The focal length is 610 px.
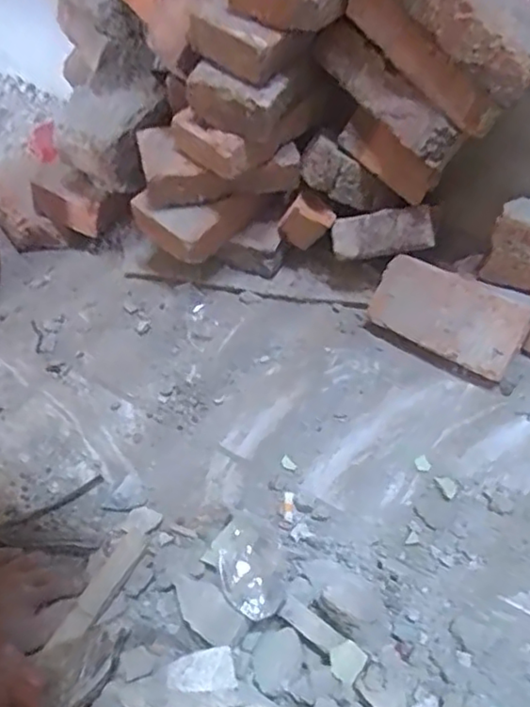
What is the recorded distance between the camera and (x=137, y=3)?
686 millimetres

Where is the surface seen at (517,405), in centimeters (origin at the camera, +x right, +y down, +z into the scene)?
(28.1, 6.1, 65.3)

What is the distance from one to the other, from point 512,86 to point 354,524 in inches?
16.33

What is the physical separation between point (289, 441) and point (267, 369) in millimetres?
101

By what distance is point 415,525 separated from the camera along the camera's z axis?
55.3 centimetres

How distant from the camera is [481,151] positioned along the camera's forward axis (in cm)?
68.9

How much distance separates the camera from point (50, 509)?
587 mm

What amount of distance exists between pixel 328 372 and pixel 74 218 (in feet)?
1.236

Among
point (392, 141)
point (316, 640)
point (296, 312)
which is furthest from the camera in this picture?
point (296, 312)

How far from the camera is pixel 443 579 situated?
1.715 feet

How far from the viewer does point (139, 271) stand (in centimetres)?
81.2

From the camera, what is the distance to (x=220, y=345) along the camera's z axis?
0.729 metres

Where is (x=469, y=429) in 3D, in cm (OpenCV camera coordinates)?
(22.2, 8.6, 63.6)

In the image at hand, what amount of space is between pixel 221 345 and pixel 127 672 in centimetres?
37.4

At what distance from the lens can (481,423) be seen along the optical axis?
0.641 meters

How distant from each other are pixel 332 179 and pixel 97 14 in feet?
0.960

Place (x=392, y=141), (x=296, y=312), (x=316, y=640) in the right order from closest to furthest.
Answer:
(x=316, y=640)
(x=392, y=141)
(x=296, y=312)

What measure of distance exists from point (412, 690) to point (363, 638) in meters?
0.052

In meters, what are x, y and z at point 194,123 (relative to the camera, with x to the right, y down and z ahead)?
(-0.068, -0.228, 0.663)

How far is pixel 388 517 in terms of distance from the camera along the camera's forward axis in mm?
566

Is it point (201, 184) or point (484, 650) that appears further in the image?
point (201, 184)

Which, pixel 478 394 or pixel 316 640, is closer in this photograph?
pixel 316 640
